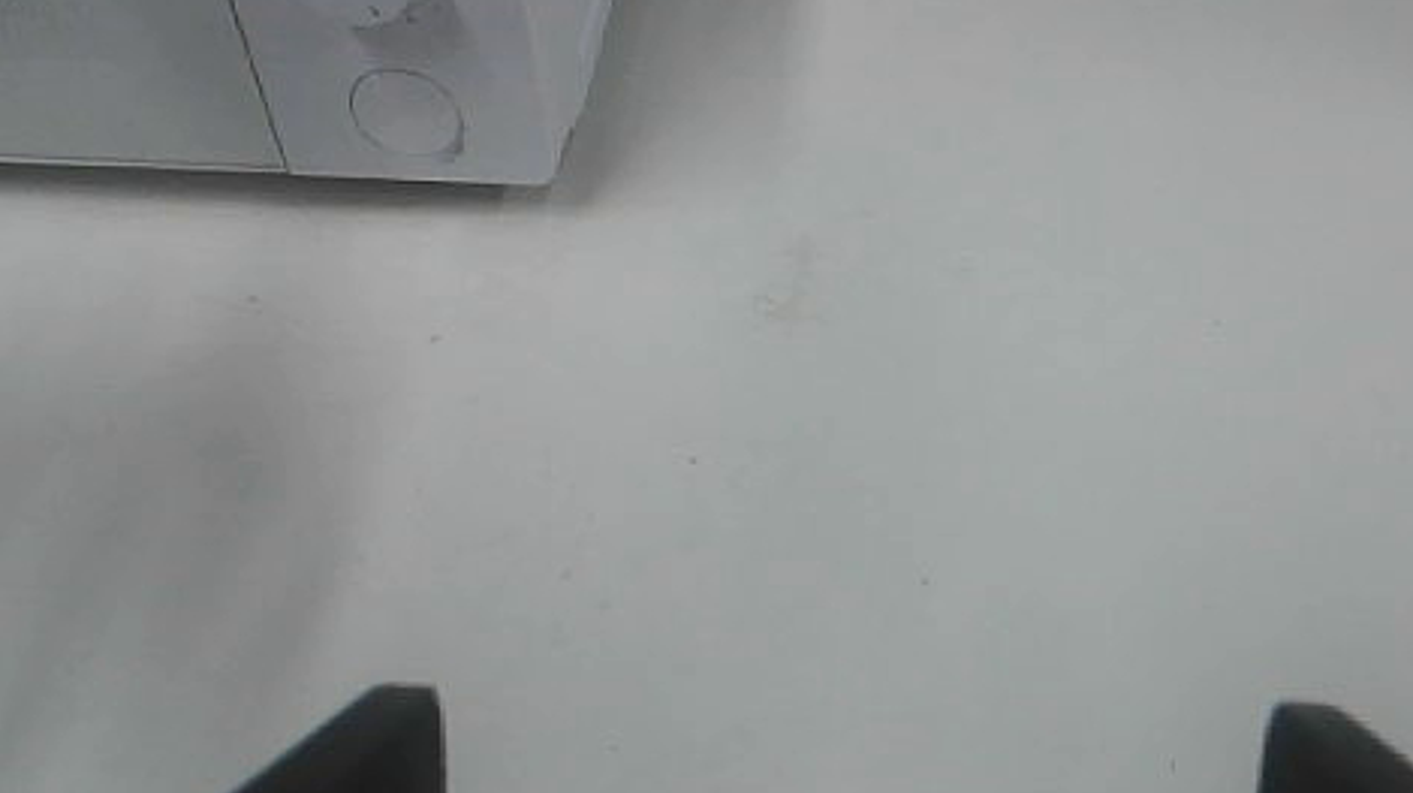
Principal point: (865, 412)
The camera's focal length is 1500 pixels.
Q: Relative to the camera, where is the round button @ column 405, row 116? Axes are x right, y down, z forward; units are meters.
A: (-0.153, -0.098, 0.502)
